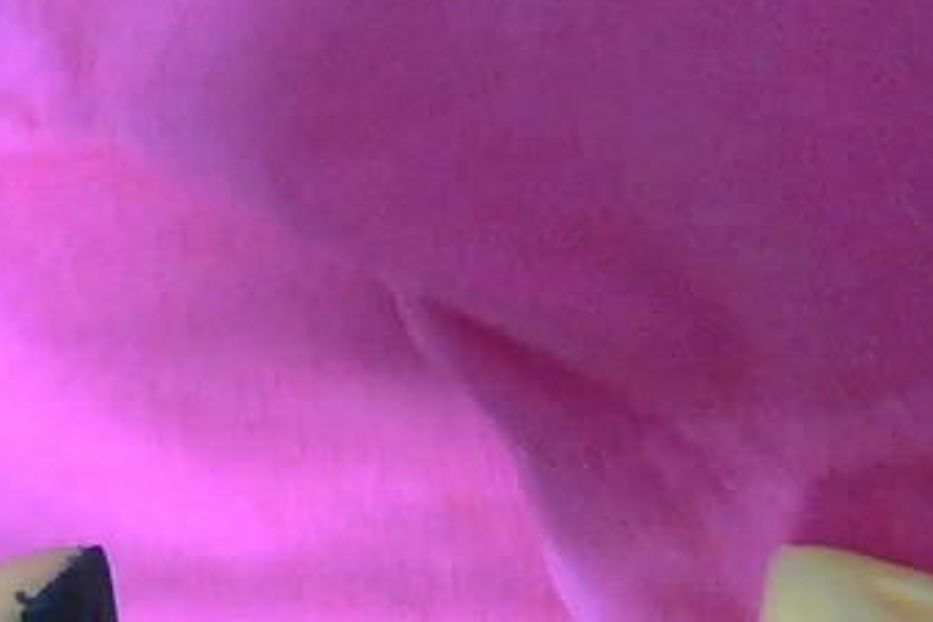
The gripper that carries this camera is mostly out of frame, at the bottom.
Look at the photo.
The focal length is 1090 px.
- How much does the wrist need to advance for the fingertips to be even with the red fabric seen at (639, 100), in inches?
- It's 0.8 in.
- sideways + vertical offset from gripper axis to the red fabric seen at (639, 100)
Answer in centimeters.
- Shift 1.8 cm to the right and 3.8 cm up.
